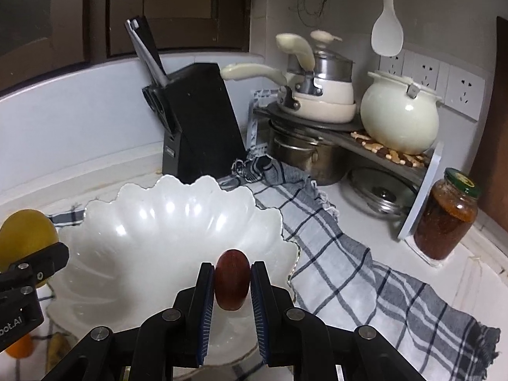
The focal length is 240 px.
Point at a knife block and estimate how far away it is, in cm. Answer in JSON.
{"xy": [201, 122], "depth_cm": 39.9}
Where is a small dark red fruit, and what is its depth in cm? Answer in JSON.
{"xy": [232, 280], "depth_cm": 11.4}
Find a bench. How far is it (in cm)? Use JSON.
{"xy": [402, 262], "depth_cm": 31.2}
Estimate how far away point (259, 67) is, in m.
0.341
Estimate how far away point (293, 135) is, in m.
0.448
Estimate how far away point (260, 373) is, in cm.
19.3
